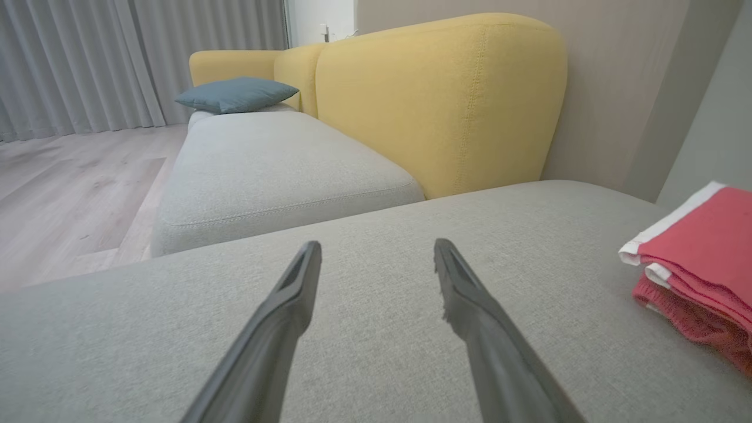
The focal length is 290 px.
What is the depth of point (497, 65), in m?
0.550
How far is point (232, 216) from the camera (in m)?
0.509
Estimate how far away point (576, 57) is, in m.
0.642
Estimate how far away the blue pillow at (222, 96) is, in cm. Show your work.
Physical size ≈ 65.8 cm
Edge pixels: (176, 101), (297, 89)
Apparent size = √((297 − 176)² + (101 − 89)²) = 122 px
Distance = focal length × physical size ÷ apparent size = 290 × 65.8 ÷ 122 = 156.4 cm
